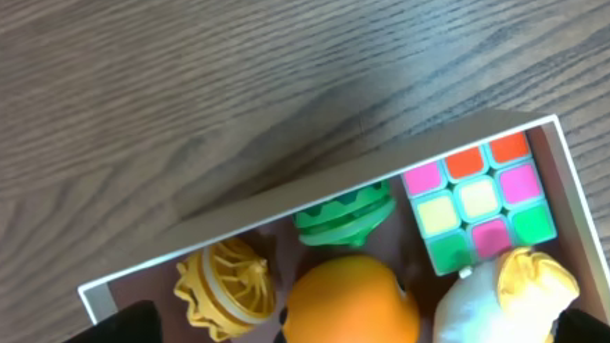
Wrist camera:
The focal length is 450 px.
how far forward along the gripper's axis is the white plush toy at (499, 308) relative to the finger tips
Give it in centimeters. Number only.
6.7
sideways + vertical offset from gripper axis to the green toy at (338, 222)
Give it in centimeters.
left 0.9 / down 4.1
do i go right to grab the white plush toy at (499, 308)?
Yes
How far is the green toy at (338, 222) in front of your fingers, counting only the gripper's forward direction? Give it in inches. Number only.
4.0
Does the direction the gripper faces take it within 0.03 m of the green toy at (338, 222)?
No
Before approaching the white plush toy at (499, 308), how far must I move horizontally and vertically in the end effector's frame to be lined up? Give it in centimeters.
right 5.8 / down 6.1
